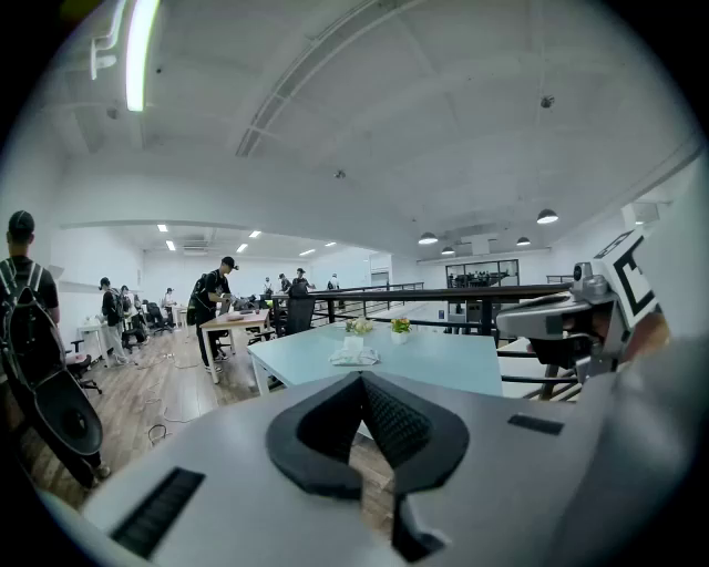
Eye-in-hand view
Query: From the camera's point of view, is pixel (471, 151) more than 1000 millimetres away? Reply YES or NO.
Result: YES
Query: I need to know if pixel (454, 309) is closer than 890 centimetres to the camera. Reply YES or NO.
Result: YES
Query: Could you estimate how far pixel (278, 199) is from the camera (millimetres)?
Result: Approximately 2578 millimetres.
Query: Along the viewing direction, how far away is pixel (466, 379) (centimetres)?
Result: 43.4 centimetres or so.
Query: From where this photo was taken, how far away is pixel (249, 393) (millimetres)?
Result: 1426 millimetres, roughly.
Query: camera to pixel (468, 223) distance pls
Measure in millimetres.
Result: The camera is 4729 millimetres from pixel (468, 223).
